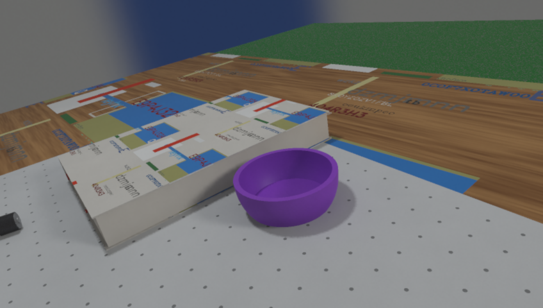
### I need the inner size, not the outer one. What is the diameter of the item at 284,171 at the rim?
About 0.063 m.

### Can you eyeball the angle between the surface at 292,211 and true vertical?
About 8°.

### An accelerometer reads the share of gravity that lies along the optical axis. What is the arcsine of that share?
About 26°.

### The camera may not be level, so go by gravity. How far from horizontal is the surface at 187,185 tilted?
About 90°.

